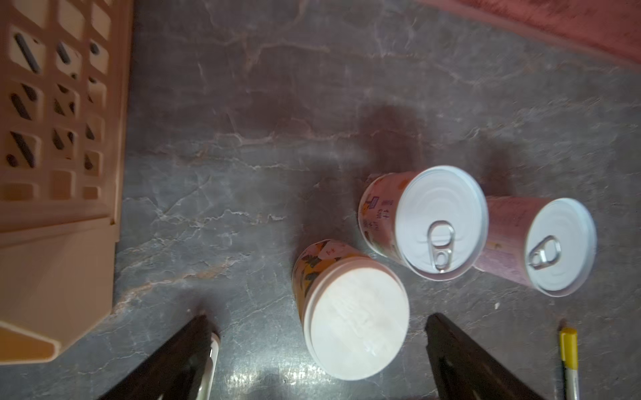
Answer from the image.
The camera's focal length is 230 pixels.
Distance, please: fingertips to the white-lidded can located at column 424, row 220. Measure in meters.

0.101m.

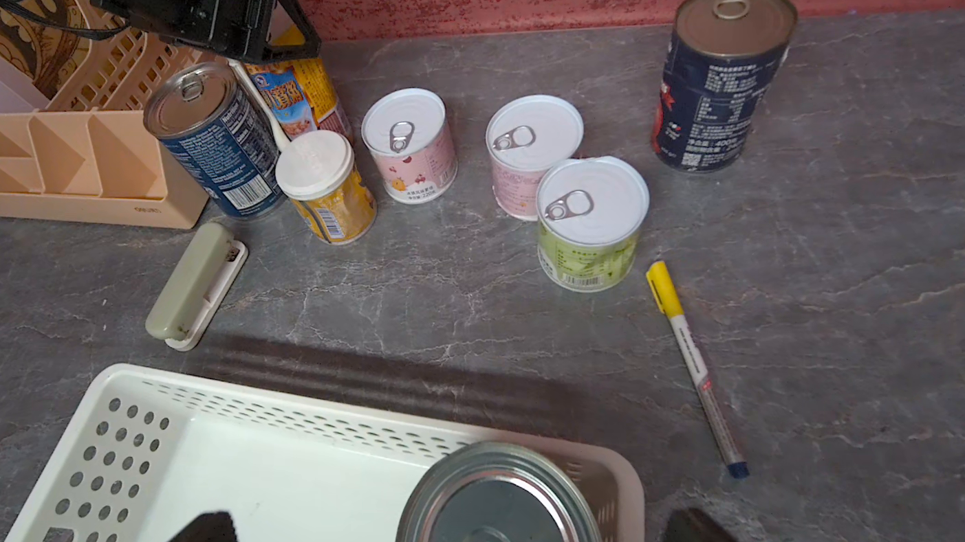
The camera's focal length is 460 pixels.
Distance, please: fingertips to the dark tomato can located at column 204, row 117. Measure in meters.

0.389m.

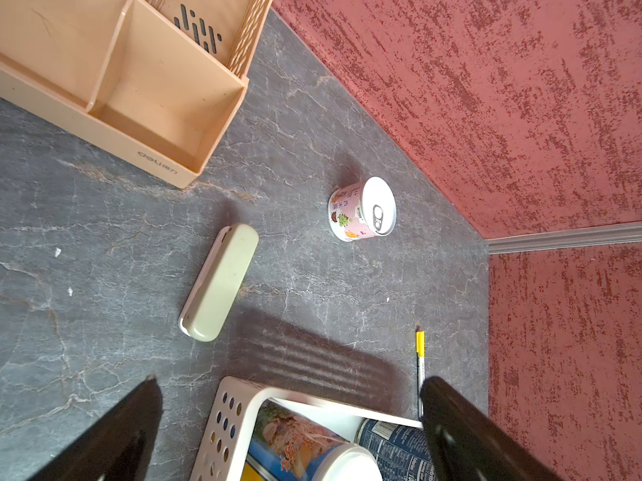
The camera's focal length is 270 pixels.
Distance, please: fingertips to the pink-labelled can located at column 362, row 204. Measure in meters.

0.277m.

